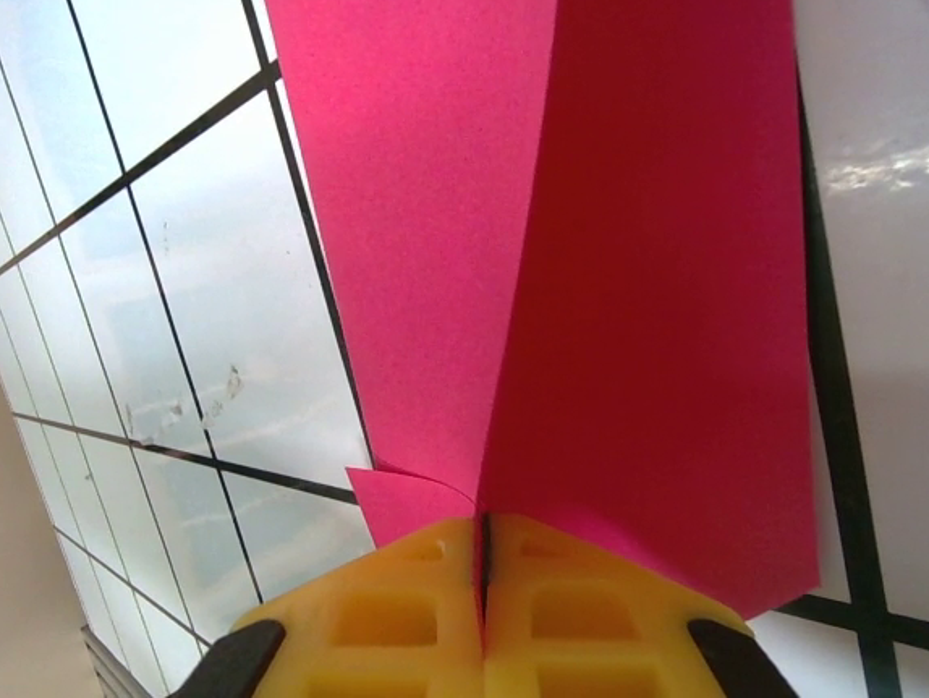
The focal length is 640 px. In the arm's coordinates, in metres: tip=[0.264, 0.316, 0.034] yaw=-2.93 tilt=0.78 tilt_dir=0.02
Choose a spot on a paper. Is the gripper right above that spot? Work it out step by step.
Paper: at (546, 110)
Going straight down, the gripper lands at: (551, 503)
Offset right in the picture ≈ -0.003 m
Offset up in the picture ≈ 0.061 m
Picture right, in the arm's axes = (cos(yaw), sin(yaw)) = (cos(-2.93), sin(-2.93)) = (-0.978, -0.210)
Picture up, in the arm's axes = (-sin(yaw), cos(yaw)) = (0.210, -0.978)
Move = offset right × picture right + offset up × picture up = -0.003 × (-0.978, -0.210) + 0.061 × (0.210, -0.978) = (0.016, -0.059) m
Goal = tip + move = (0.264, 0.316) + (0.016, -0.059) = (0.280, 0.257) m
Length of the move = √(0.016² + (-0.059)²) = 0.061 m
Lined up (within 0.02 m)? 0.061 ≥ 0.02, so no
